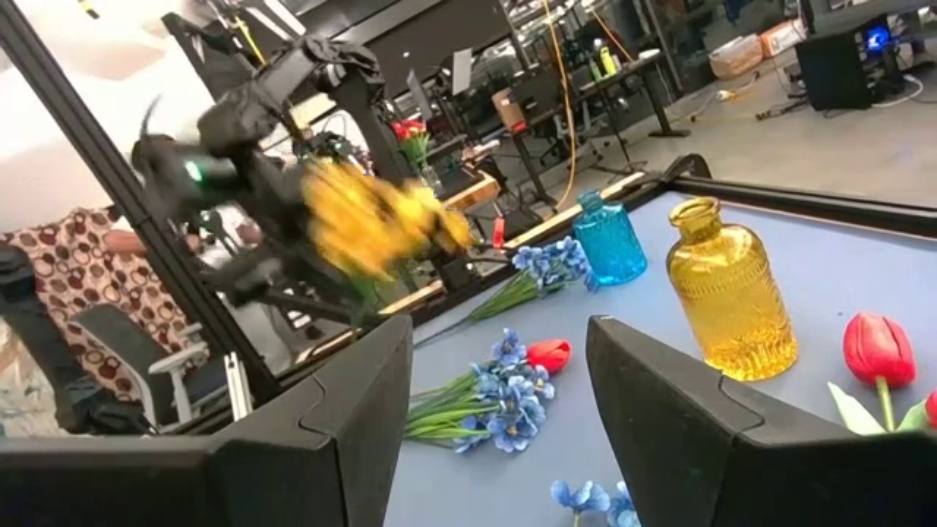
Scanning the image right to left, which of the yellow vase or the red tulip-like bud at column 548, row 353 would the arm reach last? the red tulip-like bud
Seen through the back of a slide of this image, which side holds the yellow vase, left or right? left
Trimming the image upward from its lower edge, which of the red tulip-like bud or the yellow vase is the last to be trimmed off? the yellow vase
